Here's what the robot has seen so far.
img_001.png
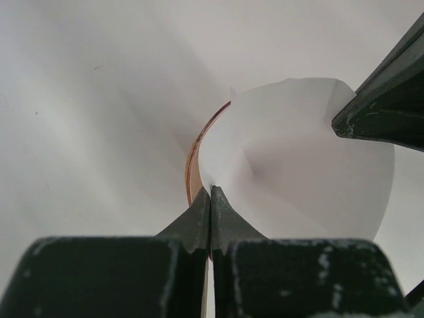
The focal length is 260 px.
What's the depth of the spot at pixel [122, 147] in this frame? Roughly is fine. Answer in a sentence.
The spot at pixel [122, 147] lies at roughly 35 cm from the camera.

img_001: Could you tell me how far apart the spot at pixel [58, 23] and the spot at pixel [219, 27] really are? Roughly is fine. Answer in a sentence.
The spot at pixel [219, 27] lies at a distance from the spot at pixel [58, 23] of about 24 cm.

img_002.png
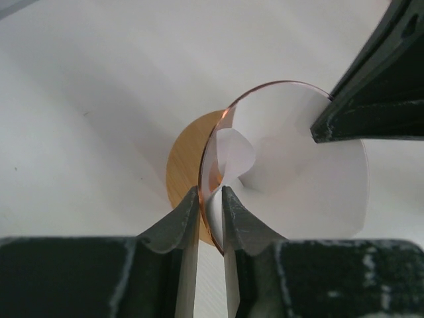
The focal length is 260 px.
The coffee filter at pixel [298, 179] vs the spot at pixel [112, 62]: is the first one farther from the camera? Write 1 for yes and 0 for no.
0

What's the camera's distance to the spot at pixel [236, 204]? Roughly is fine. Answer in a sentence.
Looking through the camera, the spot at pixel [236, 204] is about 11 cm away.

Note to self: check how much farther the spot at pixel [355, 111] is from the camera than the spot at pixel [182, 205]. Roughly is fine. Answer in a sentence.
In this image, the spot at pixel [355, 111] is behind the spot at pixel [182, 205] by roughly 4 cm.

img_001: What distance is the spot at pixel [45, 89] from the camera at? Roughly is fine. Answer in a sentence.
The spot at pixel [45, 89] sits 36 cm from the camera.

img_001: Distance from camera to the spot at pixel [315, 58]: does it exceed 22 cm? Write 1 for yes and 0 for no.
1

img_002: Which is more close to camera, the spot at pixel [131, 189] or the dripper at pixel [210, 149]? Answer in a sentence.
The spot at pixel [131, 189] and the dripper at pixel [210, 149] differ in depth, and the closer of them is the dripper at pixel [210, 149].

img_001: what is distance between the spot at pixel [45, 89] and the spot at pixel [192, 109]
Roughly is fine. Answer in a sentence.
The distance from the spot at pixel [45, 89] to the spot at pixel [192, 109] is 21 cm.

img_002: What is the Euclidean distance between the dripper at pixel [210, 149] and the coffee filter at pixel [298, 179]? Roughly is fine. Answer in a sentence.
The actual distance between the dripper at pixel [210, 149] and the coffee filter at pixel [298, 179] is close to 7 cm.

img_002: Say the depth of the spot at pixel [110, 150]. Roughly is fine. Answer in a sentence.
From the lens, the spot at pixel [110, 150] is about 33 cm away.

